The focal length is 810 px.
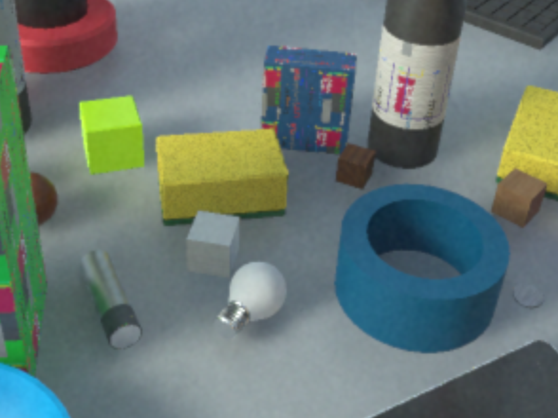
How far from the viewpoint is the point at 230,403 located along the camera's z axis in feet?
1.592

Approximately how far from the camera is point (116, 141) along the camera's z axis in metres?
0.624

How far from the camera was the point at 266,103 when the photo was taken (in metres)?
0.647

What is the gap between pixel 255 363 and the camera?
19.98 inches

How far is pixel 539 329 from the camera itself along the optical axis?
0.539m

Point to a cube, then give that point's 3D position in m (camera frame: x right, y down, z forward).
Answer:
(112, 135), at (-0.127, -0.057, 0.619)

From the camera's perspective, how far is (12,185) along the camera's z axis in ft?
1.419
